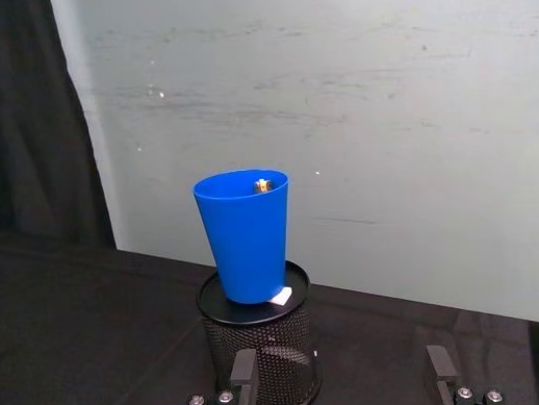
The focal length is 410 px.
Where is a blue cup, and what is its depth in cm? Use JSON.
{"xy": [242, 219], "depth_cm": 24.7}
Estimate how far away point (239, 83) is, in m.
0.744
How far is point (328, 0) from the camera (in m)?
0.636
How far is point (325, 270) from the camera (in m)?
0.844
